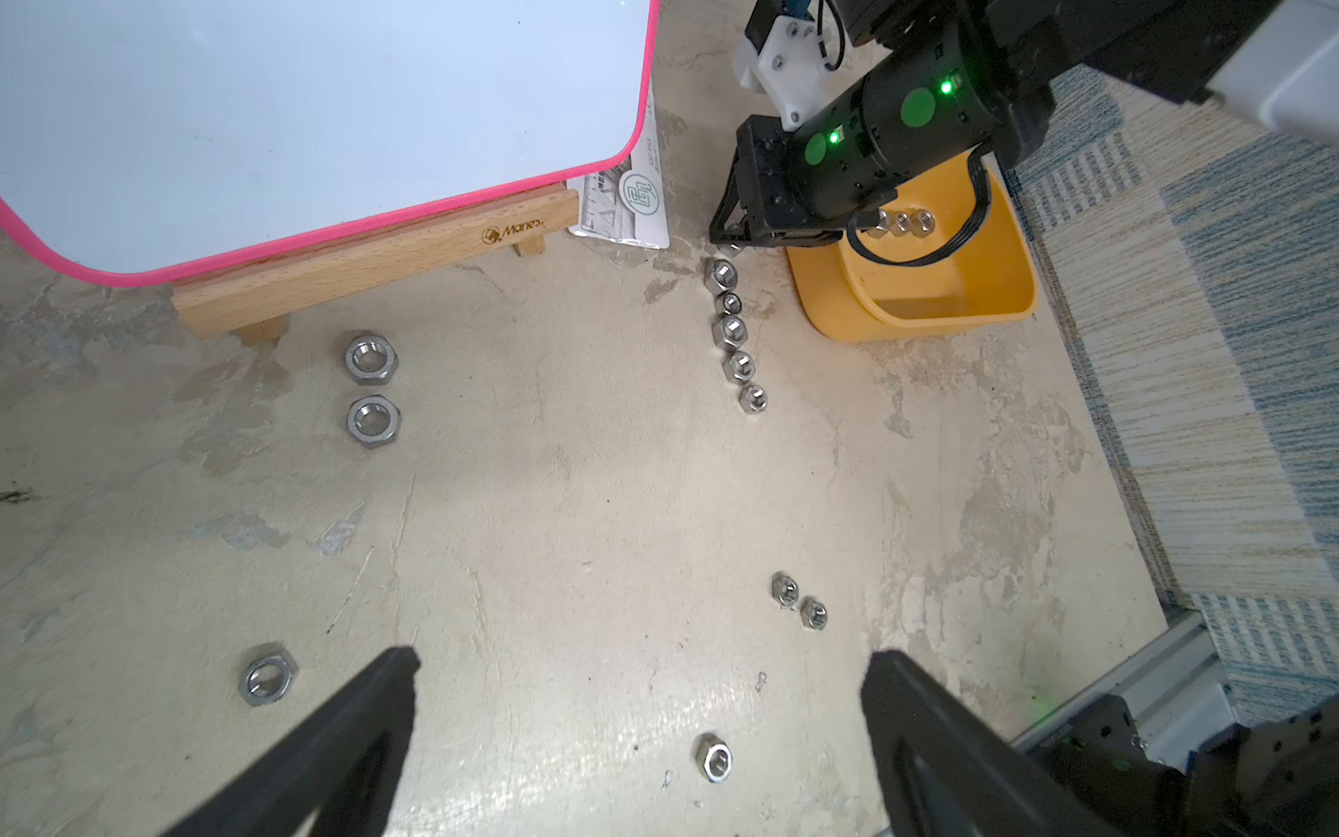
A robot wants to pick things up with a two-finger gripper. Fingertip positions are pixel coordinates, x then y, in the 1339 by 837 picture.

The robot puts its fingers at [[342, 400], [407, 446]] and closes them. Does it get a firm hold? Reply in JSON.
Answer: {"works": true}

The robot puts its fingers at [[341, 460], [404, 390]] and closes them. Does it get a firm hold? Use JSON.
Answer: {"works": true}

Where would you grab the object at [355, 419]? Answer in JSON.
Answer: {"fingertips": [[329, 448], [420, 402]]}

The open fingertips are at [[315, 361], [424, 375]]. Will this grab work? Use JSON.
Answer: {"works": true}

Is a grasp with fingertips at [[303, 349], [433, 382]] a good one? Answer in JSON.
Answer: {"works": true}

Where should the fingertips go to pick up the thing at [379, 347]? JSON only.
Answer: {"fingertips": [[325, 378], [416, 349]]}

